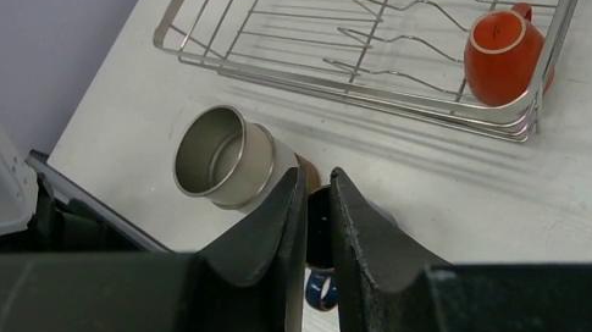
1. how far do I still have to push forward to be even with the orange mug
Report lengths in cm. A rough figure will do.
15
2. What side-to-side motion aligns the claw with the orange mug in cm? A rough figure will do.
right by 12
